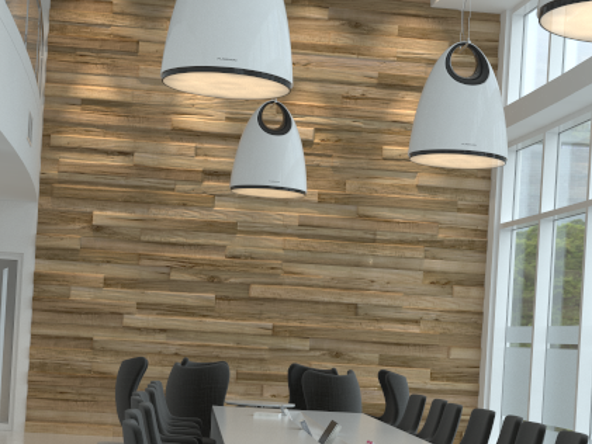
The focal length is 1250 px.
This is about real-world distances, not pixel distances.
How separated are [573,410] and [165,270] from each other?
5928mm

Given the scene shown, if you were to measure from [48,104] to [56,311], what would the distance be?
9.12 ft

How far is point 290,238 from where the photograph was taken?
1715cm

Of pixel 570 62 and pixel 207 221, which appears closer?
pixel 570 62

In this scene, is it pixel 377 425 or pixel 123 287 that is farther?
pixel 123 287

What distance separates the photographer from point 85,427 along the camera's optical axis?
16.8 m

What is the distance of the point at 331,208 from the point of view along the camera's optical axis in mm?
17242

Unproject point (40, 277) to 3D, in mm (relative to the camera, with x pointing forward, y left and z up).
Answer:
(16937, 3427, -759)

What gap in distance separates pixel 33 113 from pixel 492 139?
225 inches

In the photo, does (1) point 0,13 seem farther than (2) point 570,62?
No

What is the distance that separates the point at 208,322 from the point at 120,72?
3.58 meters

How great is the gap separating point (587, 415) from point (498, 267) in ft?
11.9

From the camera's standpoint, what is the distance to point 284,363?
1701cm

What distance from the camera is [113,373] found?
1687 centimetres

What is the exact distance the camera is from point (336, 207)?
56.6 feet

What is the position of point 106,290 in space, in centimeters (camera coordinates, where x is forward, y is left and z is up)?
(1697, 256, -93)

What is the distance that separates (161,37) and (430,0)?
12.3 feet

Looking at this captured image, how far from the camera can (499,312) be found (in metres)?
16.9

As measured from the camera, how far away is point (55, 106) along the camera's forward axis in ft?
56.4

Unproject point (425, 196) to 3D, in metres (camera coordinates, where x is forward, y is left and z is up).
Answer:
(17.31, -1.79, 0.35)

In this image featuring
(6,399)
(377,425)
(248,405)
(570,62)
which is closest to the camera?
(377,425)

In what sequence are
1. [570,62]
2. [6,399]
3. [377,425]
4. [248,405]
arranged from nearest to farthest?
[377,425], [248,405], [570,62], [6,399]

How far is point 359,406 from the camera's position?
12941 mm
